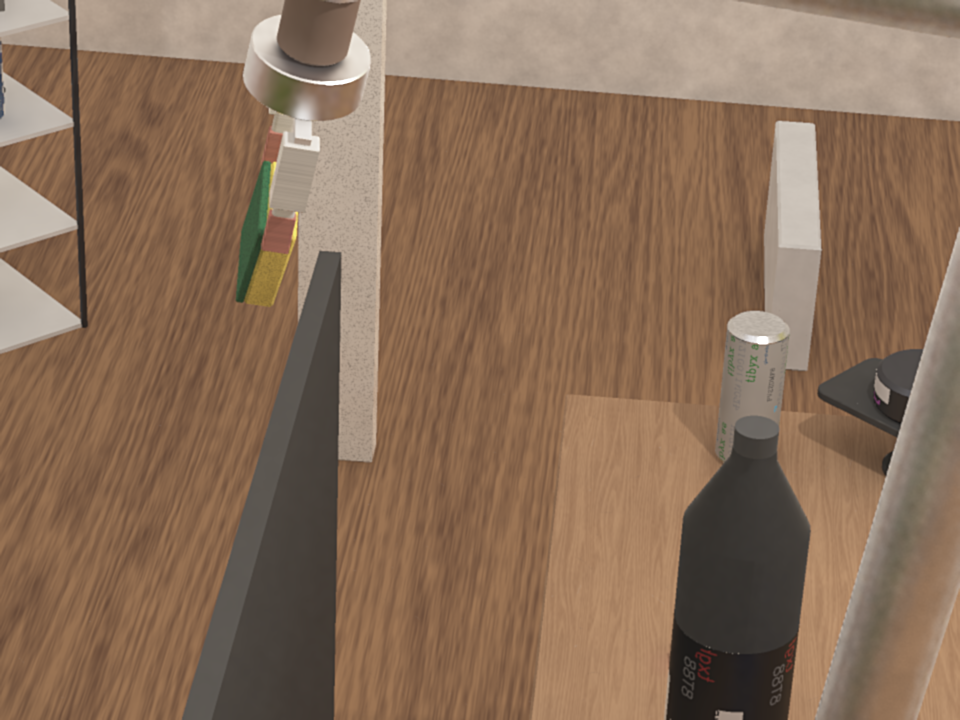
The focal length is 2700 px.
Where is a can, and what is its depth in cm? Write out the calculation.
Location: (751, 373)
Endpoints: (722, 385), (782, 390)
Span in pixels = sqrt((782 - 722)**2 + (390 - 385)**2) = 60 px
True span ~ 5.1 cm
Depth = focal length * true span / span in pixels = 2700 * 5.1 / 60 = 229.5 cm
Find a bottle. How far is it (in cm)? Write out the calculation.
Location: (739, 588)
Endpoints: (678, 564), (804, 576)
Span in pixels = sqrt((804 - 678)**2 + (576 - 564)**2) = 127 px
True span ~ 8.7 cm
Depth = focal length * true span / span in pixels = 2700 * 8.7 / 127 = 185.0 cm
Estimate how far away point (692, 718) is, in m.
1.90
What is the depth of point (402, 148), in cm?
447.6
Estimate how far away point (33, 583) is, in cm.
336.5
